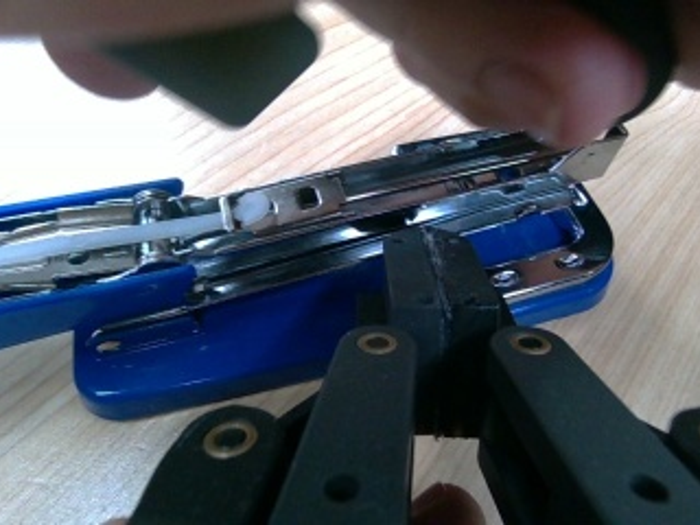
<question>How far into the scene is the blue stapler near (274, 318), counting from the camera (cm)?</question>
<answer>10.8 centimetres</answer>
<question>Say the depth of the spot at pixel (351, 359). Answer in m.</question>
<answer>0.064 metres</answer>
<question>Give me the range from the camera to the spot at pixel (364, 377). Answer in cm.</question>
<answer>6.1 centimetres</answer>
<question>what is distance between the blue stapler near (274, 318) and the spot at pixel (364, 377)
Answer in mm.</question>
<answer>51 millimetres</answer>
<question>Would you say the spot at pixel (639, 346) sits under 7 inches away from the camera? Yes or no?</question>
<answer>yes</answer>
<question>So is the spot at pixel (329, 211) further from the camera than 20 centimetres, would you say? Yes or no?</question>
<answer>no</answer>
